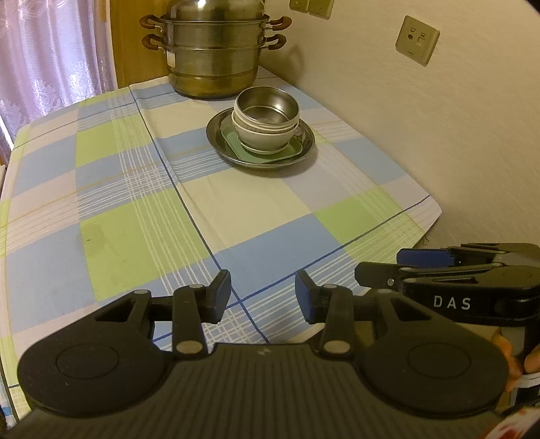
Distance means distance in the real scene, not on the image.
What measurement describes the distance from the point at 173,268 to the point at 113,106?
20.67 inches

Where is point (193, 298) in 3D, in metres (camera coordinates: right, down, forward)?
(-0.027, 0.032, 0.091)

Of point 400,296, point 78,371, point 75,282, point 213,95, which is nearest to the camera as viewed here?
point 78,371

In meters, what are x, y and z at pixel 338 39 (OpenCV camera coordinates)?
(0.196, -0.454, 0.520)

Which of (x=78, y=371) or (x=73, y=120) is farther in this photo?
(x=73, y=120)

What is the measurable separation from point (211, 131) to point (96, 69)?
129.7 cm

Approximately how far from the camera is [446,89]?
35.8 cm

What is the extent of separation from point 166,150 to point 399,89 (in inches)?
20.37

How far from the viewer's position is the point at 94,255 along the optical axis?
12.01 inches

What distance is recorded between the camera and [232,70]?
547 millimetres

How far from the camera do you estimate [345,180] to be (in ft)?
1.54

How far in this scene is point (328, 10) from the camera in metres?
0.49

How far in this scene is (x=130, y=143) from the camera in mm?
466

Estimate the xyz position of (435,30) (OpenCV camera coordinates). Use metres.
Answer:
(0.342, -0.364, 0.306)

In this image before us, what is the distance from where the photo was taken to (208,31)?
0.45m

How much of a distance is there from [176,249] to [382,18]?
626 mm

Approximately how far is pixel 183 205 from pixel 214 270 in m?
0.12

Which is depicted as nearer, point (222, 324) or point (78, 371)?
point (78, 371)

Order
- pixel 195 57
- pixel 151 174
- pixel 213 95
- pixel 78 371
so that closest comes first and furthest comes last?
pixel 78 371 → pixel 151 174 → pixel 195 57 → pixel 213 95

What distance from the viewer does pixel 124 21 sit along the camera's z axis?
1.541ft

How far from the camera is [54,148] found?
16.88 inches

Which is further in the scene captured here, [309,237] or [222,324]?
[309,237]

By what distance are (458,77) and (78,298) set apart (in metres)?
0.74
